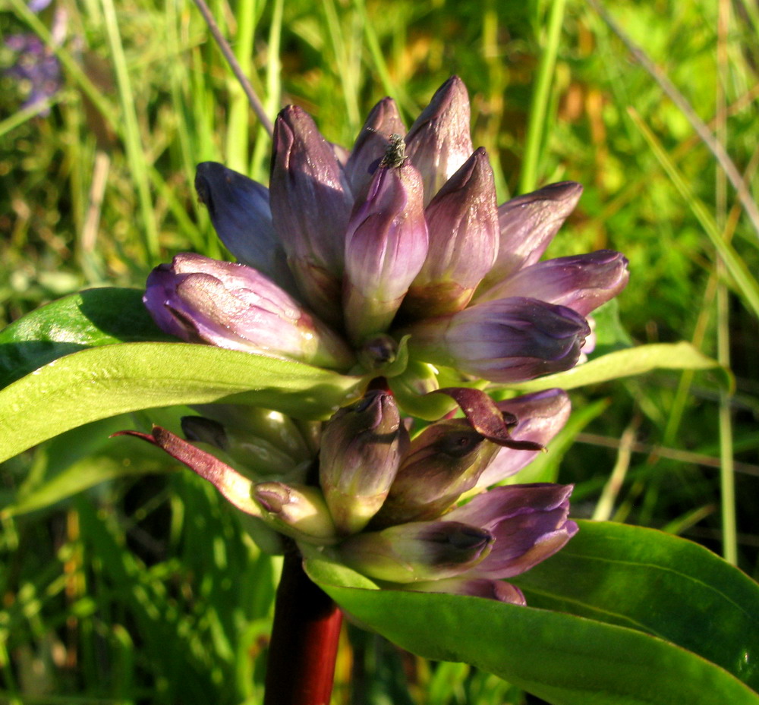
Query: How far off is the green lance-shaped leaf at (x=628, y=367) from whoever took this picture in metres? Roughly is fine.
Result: 0.14 metres.
